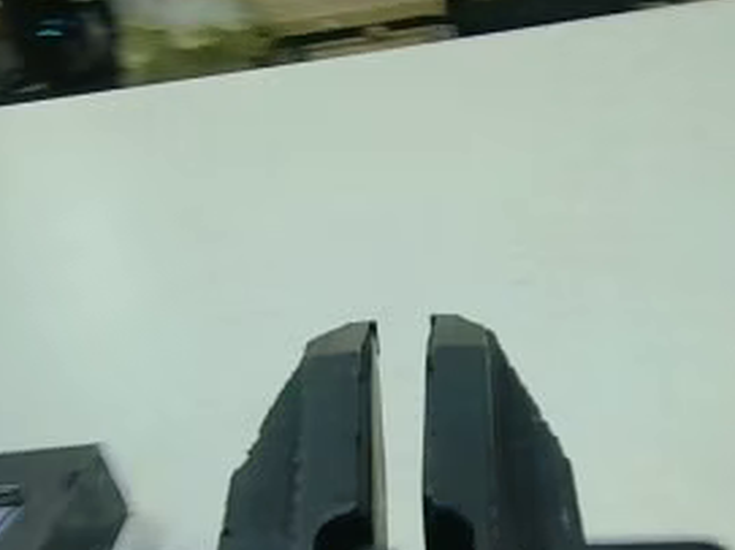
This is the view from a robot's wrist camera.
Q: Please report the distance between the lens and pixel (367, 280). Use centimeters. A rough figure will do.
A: 34 centimeters
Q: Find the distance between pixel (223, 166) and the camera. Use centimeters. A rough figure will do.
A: 51 centimeters
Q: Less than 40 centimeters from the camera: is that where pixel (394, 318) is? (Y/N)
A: Y
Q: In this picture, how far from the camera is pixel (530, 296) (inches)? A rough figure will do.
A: 12 inches
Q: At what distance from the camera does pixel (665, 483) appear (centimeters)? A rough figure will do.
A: 21 centimeters
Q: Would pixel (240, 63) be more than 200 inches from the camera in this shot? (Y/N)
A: N
